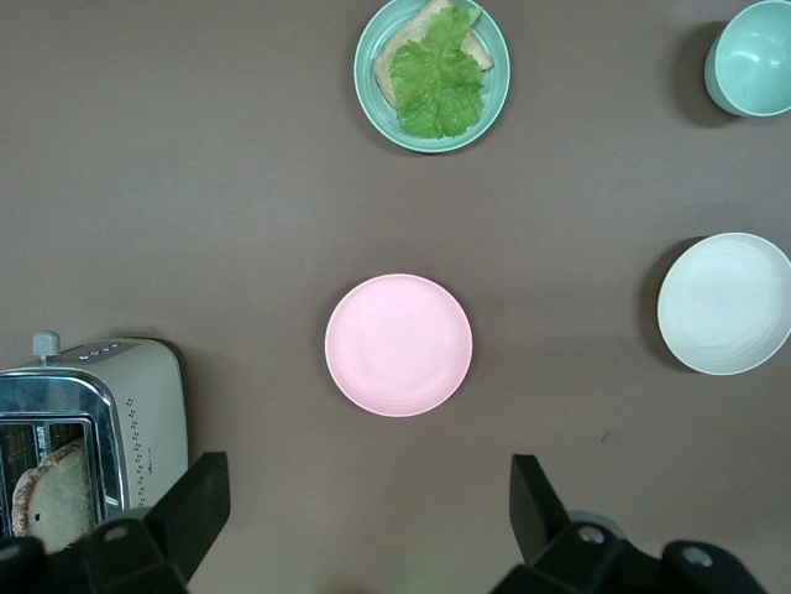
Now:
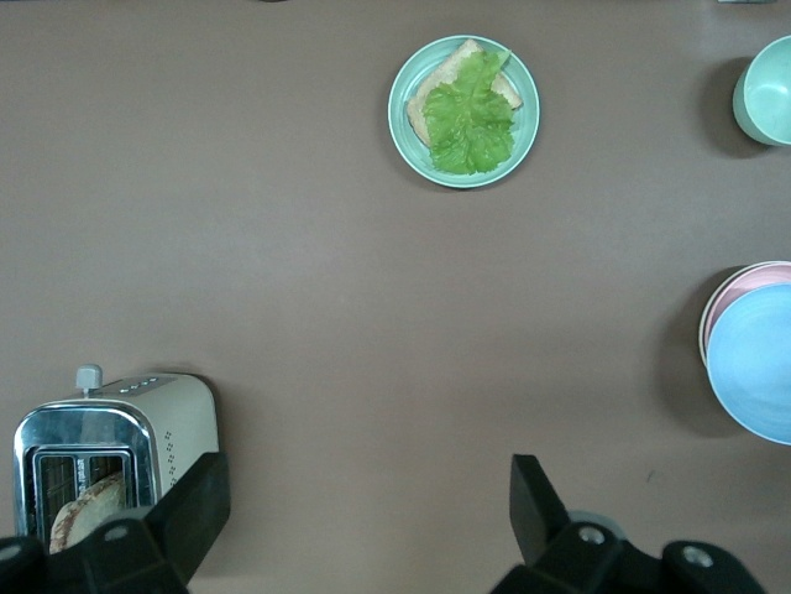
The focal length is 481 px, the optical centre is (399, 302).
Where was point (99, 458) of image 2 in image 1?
[60, 425]
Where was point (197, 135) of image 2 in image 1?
[152, 90]
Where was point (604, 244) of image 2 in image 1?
[571, 212]
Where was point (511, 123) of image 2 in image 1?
[480, 85]
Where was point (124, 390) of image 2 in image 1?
[83, 357]
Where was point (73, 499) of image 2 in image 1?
[34, 465]
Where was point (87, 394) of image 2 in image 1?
[44, 361]
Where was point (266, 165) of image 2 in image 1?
[227, 124]
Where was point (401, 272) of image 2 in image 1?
[367, 238]
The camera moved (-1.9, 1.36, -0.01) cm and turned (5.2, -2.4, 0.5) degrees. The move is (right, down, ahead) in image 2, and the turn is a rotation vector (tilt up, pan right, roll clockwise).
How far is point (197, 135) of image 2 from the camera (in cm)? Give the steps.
In image 1: (152, 90)
Lens distortion: small
Corrected for the turn = (152, 90) rotated by (-5.2, 2.4, -0.5) degrees = (183, 146)
Disparity in x = 183 - 197 = -14 px
Pixels from centre = 183 - 399 = -216 px
Depth = (focal length * move right - pixels from centre * move ahead) / disparity = (481 * (-1.9) - (-216) * (-0.01)) / (-14) = (-913.9 - 2.16) / (-14) = -916.06 / (-14) = 65.4 cm
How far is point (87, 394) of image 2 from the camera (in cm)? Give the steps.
In image 1: (44, 361)
Lens distortion: small
Corrected for the turn = (44, 361) rotated by (-5.2, 2.4, -0.5) degrees = (70, 407)
Disparity in x = 70 - 87 = -17 px
Pixels from centre = 70 - 399 = -329 px
Depth = (focal length * move right - pixels from centre * move ahead) / disparity = (481 * (-1.9) - (-329) * (-0.01)) / (-17) = (-913.9 - 3.29) / (-17) = -917.19 / (-17) = 54.0 cm
